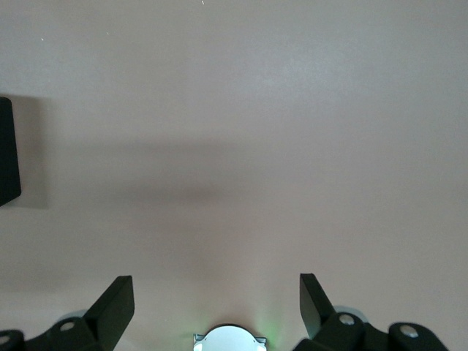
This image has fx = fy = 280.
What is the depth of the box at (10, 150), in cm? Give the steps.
Physical size ≈ 21.1 cm
Edge pixels: (10, 102), (10, 200)
Apparent size = 200 − 102 = 98 px
Distance = focal length × physical size ÷ apparent size = 280 × 21.1 ÷ 98 = 60.3 cm
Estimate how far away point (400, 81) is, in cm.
55.1
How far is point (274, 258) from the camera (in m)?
0.663
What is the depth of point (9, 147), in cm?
58.8
